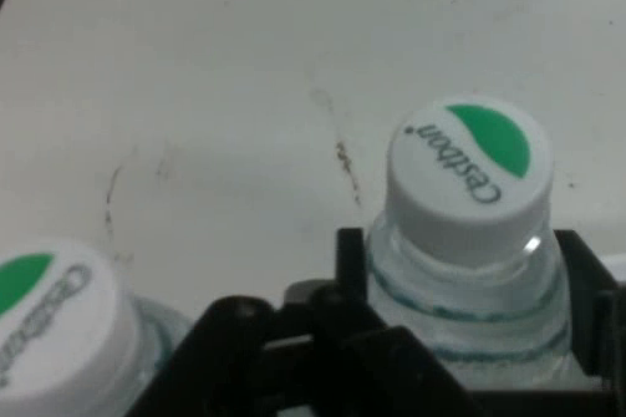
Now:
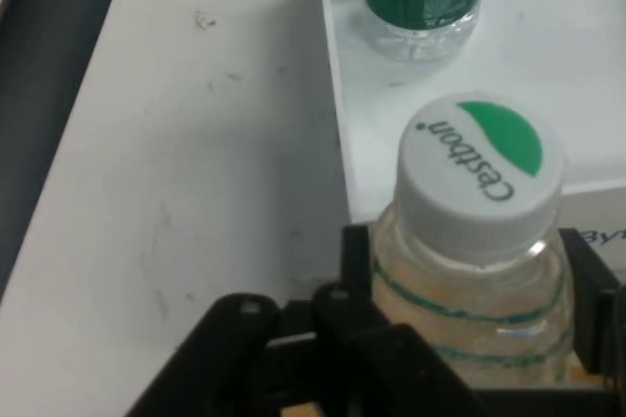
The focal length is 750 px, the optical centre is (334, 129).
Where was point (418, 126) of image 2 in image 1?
moved
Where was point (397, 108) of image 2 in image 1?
out of view
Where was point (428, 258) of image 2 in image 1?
moved
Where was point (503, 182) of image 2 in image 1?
moved
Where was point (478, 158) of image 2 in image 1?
moved
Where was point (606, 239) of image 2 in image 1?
out of view
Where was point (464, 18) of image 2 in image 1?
out of view
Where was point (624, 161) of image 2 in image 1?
out of view
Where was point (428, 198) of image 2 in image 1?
moved
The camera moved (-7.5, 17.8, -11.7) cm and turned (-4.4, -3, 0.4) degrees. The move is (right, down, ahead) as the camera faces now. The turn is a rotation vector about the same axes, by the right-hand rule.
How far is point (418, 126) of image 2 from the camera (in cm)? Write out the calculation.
In image 1: it moved, so can't triangulate
Estimated depth ≈ 15.5 cm
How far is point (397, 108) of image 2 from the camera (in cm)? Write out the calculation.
In image 1: out of view, so can't triangulate
Estimated depth ≈ 38.3 cm
